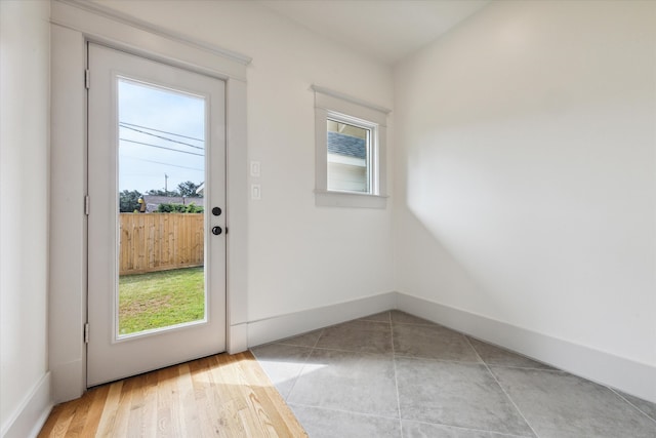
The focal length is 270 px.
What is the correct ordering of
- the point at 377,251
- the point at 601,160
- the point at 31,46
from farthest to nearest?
the point at 377,251
the point at 601,160
the point at 31,46

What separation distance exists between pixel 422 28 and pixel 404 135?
3.13 feet

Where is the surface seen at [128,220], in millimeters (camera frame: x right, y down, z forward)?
(-1252, 6, 1680)

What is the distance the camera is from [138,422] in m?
1.29

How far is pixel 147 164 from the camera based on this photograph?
175 cm

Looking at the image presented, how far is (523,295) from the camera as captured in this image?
1.97m

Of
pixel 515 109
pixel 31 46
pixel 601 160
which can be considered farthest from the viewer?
pixel 515 109

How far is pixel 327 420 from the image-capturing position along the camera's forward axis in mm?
1313

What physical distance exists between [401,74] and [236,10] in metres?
1.74

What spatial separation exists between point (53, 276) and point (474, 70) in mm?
3249

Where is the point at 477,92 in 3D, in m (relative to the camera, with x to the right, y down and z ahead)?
(1.26, -1.06, 2.26)

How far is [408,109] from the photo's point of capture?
9.34ft

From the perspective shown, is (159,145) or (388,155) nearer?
(159,145)

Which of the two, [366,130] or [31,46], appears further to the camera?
[366,130]

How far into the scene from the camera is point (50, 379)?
4.62 feet

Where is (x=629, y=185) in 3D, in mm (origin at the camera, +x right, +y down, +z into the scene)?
(1728, -194, 1531)

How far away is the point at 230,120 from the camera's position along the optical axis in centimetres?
198

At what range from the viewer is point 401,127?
2.93 meters

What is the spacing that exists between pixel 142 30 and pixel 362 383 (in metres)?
2.58

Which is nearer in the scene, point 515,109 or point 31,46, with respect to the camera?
point 31,46

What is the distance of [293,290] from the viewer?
7.54 ft

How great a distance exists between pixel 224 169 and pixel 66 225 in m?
0.94

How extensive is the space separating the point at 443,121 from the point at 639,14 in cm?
124
